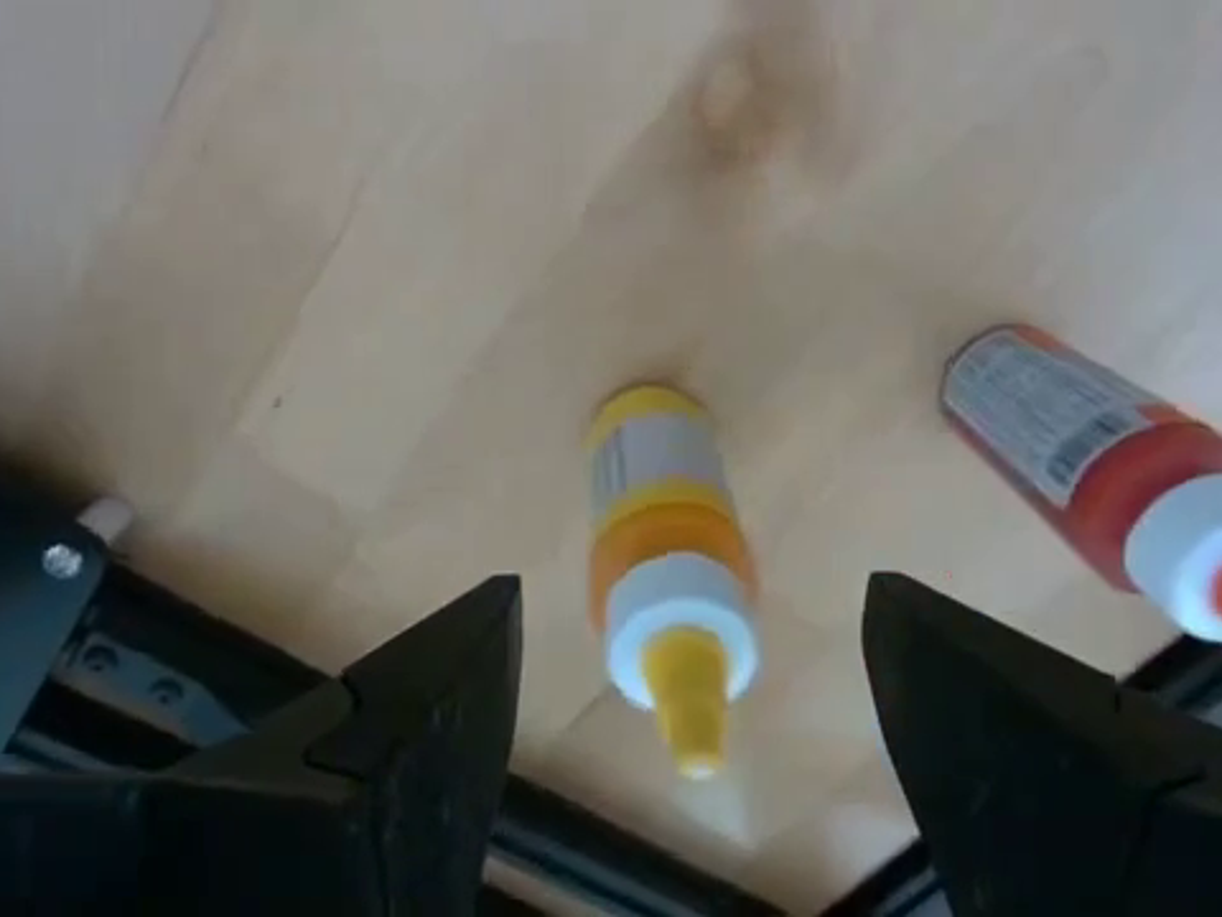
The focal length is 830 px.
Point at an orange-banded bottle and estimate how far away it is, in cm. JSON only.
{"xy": [673, 569], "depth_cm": 14.7}
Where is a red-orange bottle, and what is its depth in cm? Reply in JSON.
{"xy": [1136, 480], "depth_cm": 15.3}
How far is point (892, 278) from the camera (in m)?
0.213
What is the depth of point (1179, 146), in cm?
19.9
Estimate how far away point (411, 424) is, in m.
0.228
